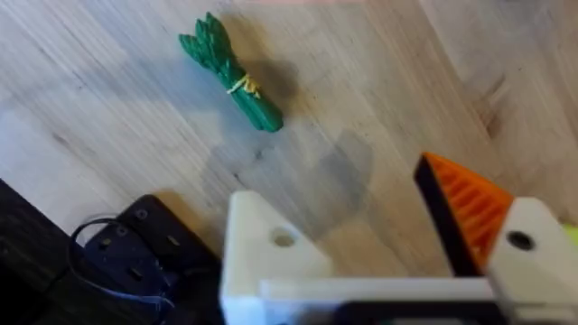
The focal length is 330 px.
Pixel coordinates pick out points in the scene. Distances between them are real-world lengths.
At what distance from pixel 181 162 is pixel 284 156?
0.294 ft

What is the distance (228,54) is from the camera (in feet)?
0.81

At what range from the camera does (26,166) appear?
0.833 ft

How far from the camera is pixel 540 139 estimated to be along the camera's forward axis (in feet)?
1.20

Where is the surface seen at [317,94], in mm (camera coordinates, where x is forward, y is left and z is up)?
(301, -28, 65)

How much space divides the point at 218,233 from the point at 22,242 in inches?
38.28

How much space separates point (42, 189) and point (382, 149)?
29.4cm

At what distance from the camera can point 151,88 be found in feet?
0.88

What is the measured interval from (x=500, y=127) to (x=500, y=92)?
37mm

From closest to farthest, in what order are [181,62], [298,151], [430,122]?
1. [181,62]
2. [298,151]
3. [430,122]

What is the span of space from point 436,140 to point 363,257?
140mm

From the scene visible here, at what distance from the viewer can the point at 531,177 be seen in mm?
368

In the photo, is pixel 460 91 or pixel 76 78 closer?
pixel 76 78

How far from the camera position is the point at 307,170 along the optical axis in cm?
30.6

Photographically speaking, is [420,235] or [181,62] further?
[420,235]

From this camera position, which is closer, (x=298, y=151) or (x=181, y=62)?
(x=181, y=62)

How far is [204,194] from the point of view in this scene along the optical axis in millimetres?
286

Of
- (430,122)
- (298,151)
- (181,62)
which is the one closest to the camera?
(181,62)

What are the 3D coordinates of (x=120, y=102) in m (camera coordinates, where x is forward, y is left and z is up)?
(0.264, 0.133, 0.051)

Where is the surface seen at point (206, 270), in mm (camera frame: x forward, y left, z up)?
(281, 68, -89)

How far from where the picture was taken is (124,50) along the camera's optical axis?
262 mm

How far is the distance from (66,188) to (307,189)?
200 mm

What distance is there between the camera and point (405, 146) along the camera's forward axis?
0.33 metres
